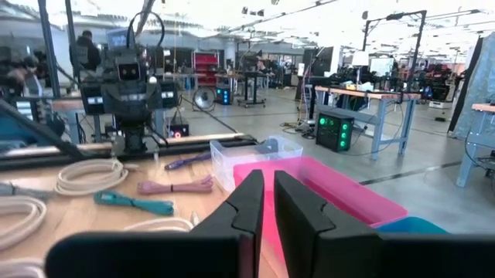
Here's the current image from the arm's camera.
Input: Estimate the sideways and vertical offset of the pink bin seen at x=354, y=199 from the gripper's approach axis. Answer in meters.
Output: 0.17 meters to the right, 0.19 meters down
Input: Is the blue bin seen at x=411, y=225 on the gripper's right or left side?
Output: right
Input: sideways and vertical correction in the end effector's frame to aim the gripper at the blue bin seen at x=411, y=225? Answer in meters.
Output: 0.22 meters to the right, 0.18 meters down
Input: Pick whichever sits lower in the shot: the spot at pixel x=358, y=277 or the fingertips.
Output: the spot at pixel x=358, y=277
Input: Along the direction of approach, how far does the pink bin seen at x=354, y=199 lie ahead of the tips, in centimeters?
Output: 27 centimeters
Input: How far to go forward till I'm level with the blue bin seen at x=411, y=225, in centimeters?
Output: 18 centimeters
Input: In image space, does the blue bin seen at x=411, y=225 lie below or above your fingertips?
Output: below
